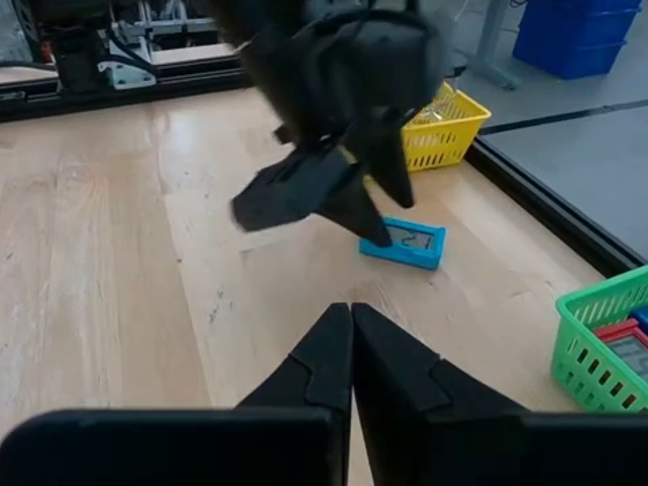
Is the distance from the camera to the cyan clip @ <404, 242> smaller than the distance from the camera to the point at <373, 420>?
no
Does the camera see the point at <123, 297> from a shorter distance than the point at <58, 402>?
no
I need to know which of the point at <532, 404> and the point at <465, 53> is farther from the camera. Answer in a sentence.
In this photo, of the point at <532, 404> and the point at <465, 53>, the more distant one is the point at <465, 53>.
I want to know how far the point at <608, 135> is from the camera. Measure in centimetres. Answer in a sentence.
The z-distance from the camera to the point at <608, 135> is 224.1 cm.
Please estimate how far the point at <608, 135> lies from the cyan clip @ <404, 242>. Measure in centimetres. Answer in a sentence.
The actual distance between the point at <608, 135> and the cyan clip @ <404, 242> is close to 239.7 cm.
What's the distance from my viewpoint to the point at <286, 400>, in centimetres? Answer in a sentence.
The scene depth at the point at <286, 400> is 6.1 cm.
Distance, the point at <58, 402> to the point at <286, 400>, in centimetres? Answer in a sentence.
Between the point at <58, 402> and the point at <286, 400>, the distance is 24.9 cm.
